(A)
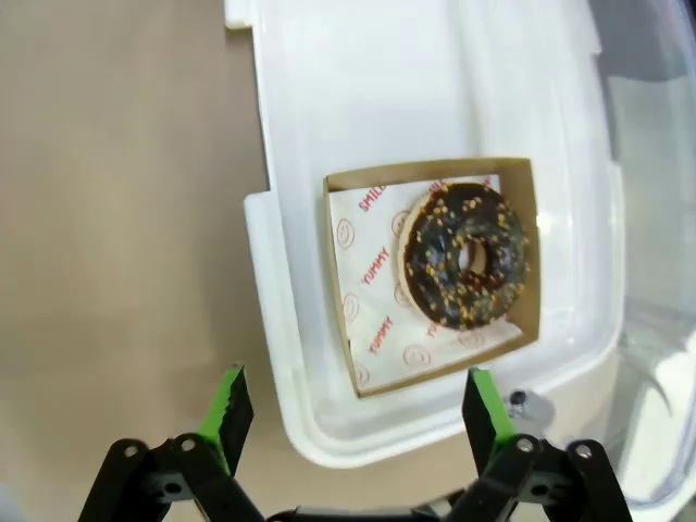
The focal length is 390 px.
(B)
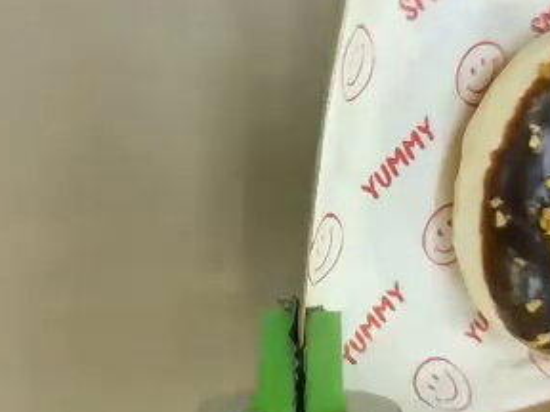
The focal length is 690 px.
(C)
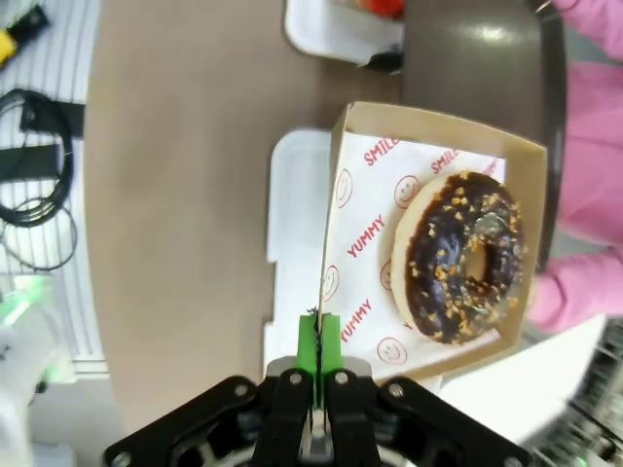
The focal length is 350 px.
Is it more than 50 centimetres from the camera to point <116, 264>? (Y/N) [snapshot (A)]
N
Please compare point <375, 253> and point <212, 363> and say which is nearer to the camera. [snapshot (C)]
It's point <375, 253>.
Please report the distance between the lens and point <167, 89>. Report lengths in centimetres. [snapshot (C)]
Estimated at 39.5 centimetres.
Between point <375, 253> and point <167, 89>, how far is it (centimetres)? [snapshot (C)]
I'd say 36.2 centimetres.
